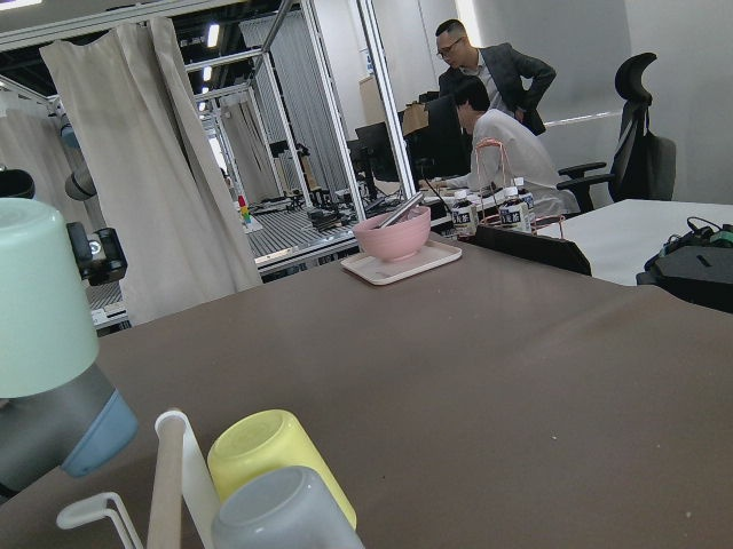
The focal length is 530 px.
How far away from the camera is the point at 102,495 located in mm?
295

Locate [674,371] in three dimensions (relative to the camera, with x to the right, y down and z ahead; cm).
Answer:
(31.6, 10.2, 54.6)

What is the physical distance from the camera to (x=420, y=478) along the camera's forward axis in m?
0.489

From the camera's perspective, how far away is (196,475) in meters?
0.321

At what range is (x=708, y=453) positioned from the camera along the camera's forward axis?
0.423m

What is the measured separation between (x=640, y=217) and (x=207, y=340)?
1.175 m

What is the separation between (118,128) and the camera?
70.92 inches

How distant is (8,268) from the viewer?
0.287 meters

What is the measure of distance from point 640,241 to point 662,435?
92.2 centimetres

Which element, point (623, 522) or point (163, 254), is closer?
point (623, 522)

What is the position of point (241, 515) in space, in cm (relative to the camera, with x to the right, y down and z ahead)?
(-5.9, 11.2, 24.5)

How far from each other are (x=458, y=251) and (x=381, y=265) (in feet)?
0.600

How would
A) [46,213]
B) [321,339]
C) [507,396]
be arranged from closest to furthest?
[46,213] < [507,396] < [321,339]

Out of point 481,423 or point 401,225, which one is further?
point 401,225

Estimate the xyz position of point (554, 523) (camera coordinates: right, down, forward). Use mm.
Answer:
(141, 189, 399)

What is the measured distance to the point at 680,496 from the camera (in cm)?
39.0

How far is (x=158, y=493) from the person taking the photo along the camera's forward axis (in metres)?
0.257

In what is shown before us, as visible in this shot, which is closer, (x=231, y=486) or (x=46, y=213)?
(x=231, y=486)

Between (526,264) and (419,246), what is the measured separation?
0.315 meters

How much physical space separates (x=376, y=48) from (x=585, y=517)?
1.255 m

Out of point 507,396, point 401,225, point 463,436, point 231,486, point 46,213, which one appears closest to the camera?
point 231,486

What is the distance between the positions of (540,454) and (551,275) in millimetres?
489

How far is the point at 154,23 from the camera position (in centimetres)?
172.2
